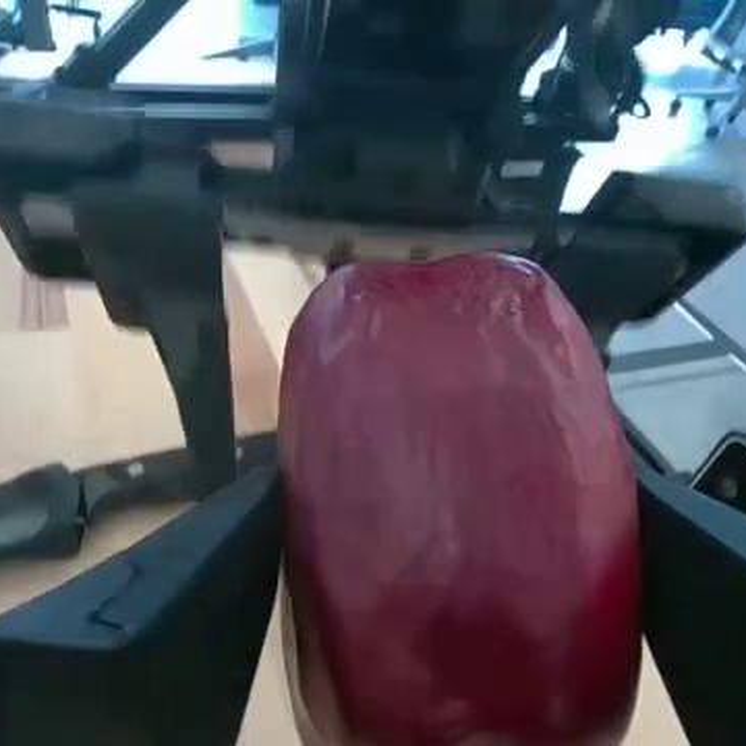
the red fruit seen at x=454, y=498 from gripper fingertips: 0.028 m.
